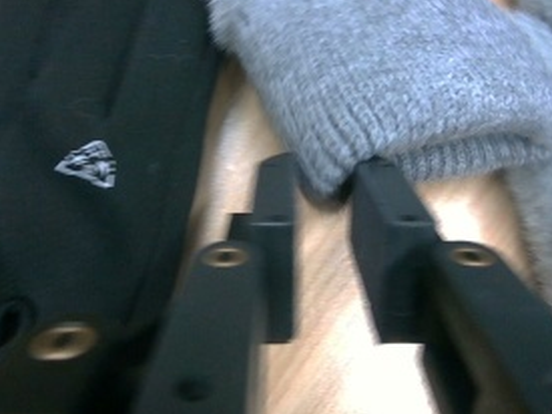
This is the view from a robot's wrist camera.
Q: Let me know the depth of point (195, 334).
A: The depth is 5.9 centimeters.
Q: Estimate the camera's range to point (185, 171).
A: Roughly 13.2 centimeters from the viewpoint.
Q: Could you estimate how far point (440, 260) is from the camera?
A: It's about 7.3 centimeters away.
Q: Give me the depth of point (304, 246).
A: Close to 13.7 centimeters.
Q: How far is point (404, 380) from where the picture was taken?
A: It's roughly 12.8 centimeters from the lens.
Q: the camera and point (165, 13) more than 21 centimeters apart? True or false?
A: False
